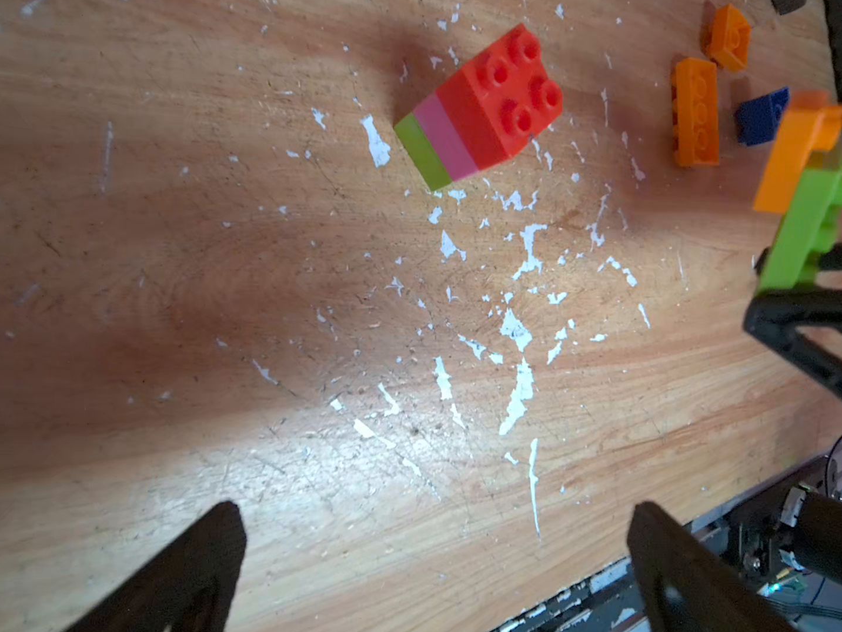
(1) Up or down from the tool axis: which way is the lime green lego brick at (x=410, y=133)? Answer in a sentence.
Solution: In the end effector's frame, pointing straight at the lime green lego brick at (x=410, y=133) requires the gripper to move up.
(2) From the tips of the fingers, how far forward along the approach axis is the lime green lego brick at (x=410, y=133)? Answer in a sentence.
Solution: In the gripper's forward direction, the gap from the tips to the lime green lego brick at (x=410, y=133) measures 11.6 cm.
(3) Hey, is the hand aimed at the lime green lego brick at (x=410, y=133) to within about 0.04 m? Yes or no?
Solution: no
